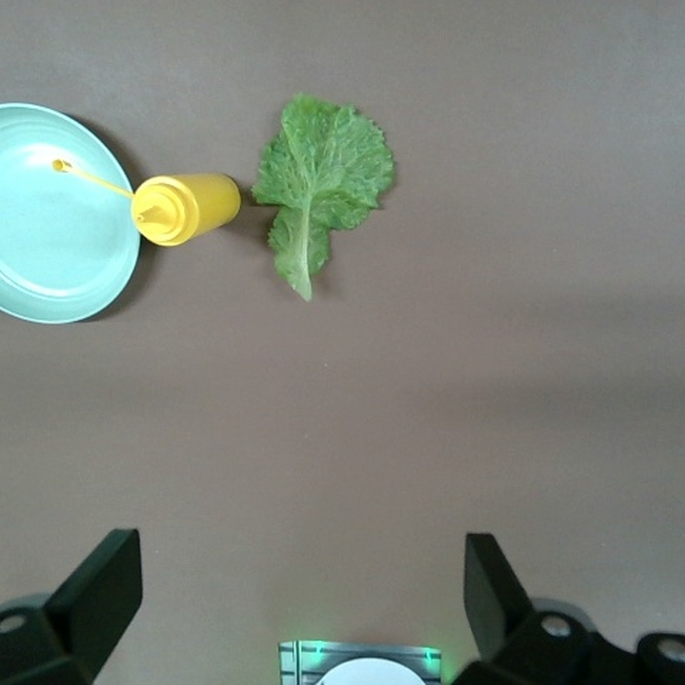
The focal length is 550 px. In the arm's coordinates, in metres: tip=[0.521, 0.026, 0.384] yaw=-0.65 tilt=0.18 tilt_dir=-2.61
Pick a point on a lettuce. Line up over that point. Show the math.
Lettuce: at (327, 167)
Spot straight below the gripper: (356, 295)
Offset right in the image: about -0.025 m
Offset up in the image: about 0.118 m
Image right, in the arm's axes = (cos(yaw), sin(yaw)) = (cos(-0.65), sin(-0.65)) = (0.796, -0.605)
Image up, in the arm's axes = (-sin(yaw), cos(yaw)) = (0.605, 0.796)
Move = offset right * image right + offset up * image up = -0.025 * (0.796, -0.605) + 0.118 * (0.605, 0.796) = (0.051, 0.109) m
Goal = tip + move = (0.521, 0.026) + (0.051, 0.109) = (0.572, 0.135) m
Length of the move = sqrt(0.051^2 + 0.109^2) = 0.120 m
Lined up before the move (within 0.02 m)? 0.120 >= 0.02, so no
